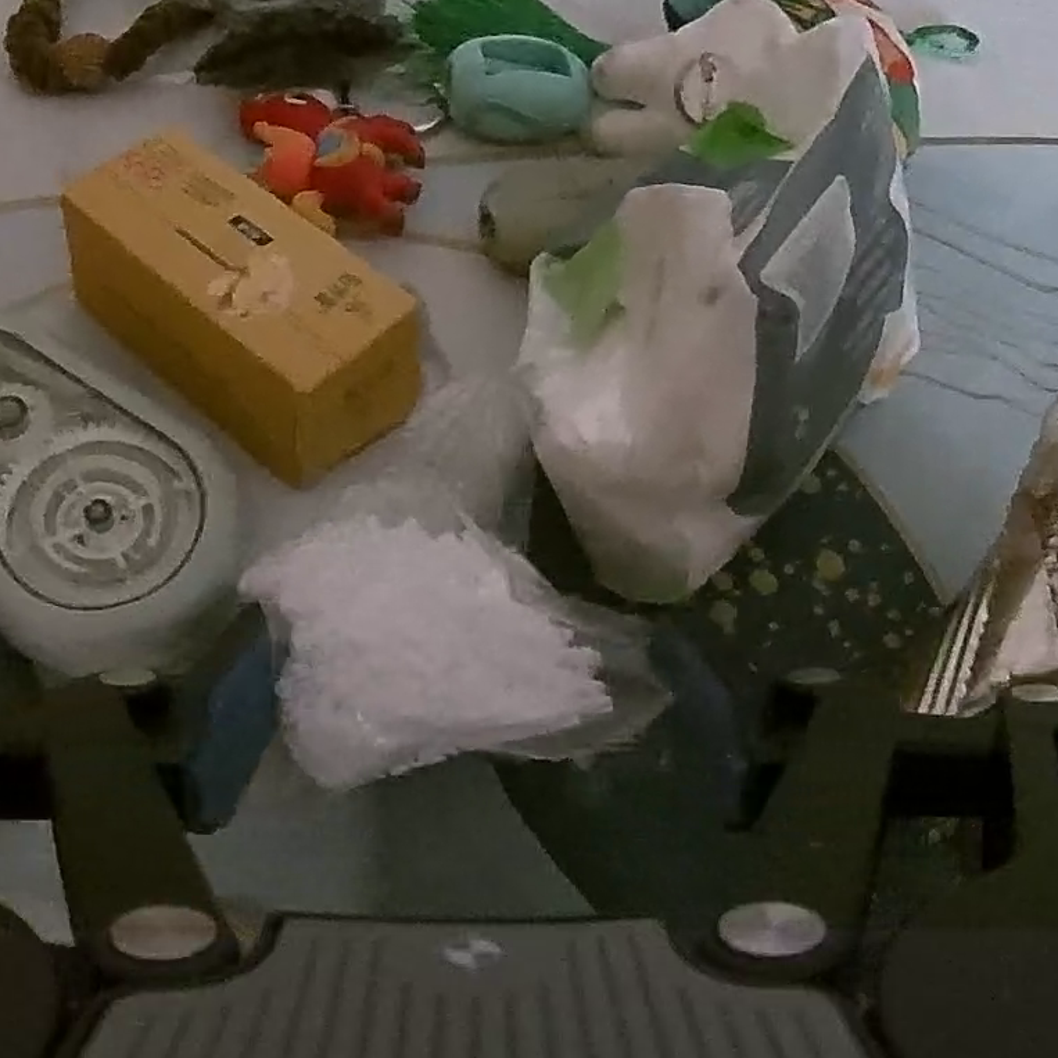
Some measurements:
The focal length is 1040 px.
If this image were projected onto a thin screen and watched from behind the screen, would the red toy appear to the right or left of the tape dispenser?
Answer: left
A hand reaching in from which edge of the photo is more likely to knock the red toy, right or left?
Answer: left
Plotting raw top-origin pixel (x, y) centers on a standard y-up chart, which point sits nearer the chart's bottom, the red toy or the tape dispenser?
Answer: the red toy
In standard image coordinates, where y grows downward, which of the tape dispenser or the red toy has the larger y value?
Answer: the tape dispenser
